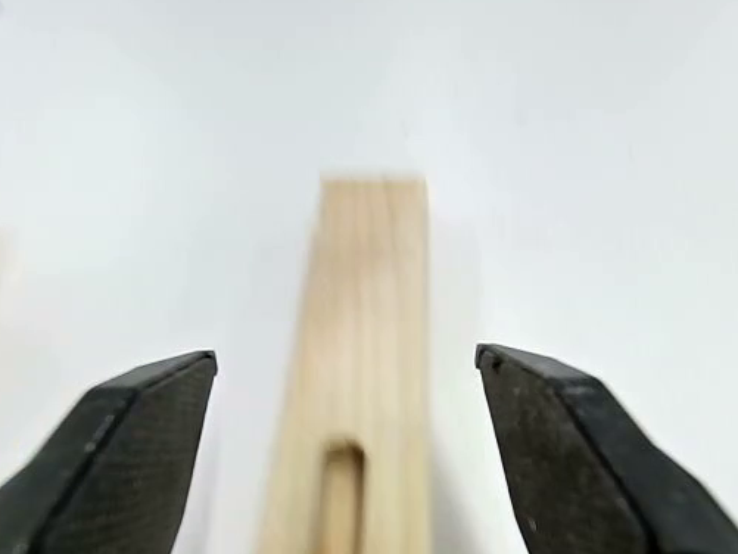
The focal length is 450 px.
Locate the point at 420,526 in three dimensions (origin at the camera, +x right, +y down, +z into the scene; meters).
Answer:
(0.012, 0.056, 0.097)

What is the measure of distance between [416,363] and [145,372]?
0.067 m

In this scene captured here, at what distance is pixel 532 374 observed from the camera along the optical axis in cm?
7.6

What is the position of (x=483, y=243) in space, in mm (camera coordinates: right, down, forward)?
(44, -13, 175)

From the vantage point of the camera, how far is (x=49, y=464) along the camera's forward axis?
0.055m

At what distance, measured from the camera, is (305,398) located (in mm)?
115

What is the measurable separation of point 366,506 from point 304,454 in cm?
1.9

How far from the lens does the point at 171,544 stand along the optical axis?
76mm

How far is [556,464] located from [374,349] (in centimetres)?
6.2

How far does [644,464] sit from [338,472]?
0.234ft

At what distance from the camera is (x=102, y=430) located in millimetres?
60

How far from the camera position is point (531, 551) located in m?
0.075

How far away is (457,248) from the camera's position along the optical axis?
174 millimetres

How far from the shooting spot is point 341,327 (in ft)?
0.416

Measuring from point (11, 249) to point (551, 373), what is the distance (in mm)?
224

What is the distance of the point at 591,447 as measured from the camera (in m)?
0.059

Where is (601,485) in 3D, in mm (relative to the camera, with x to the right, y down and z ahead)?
(30, 27, 57)
